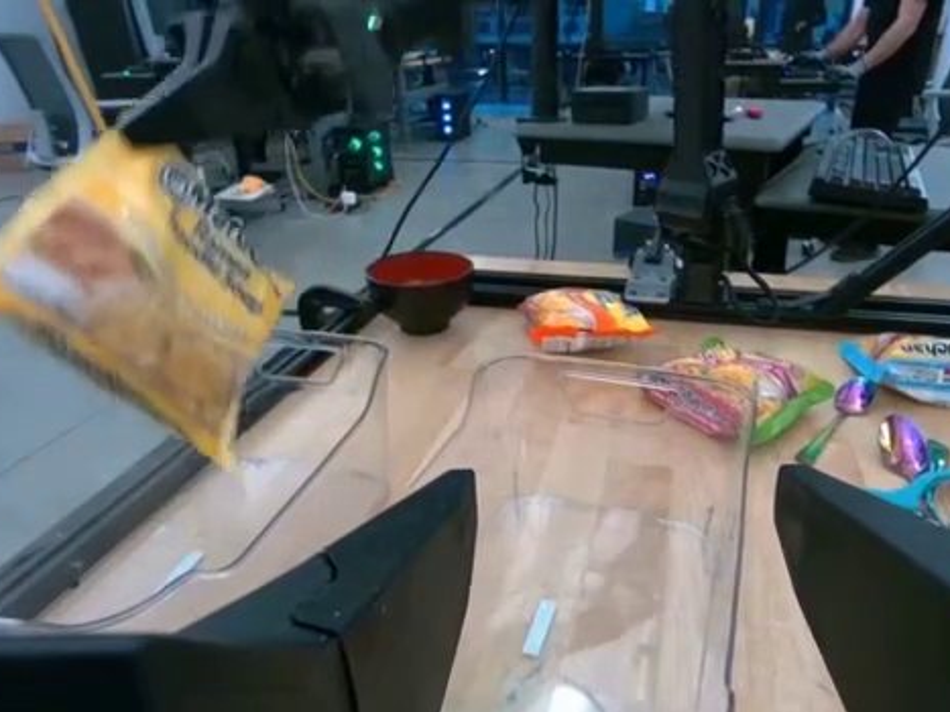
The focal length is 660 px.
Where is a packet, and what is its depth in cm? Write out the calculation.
Pixel: (129, 285)
Edge pixels: (91, 377), (212, 199)
Span in the image = sqrt((212 - 91)**2 + (377 - 199)**2) = 215 px
True span ~ 10.6 cm
Distance = focal length * true span / span in the image = 660 * 10.6 / 215 = 32.5 cm
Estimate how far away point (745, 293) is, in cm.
74.7
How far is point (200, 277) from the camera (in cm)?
32.7
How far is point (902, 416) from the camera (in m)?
0.556
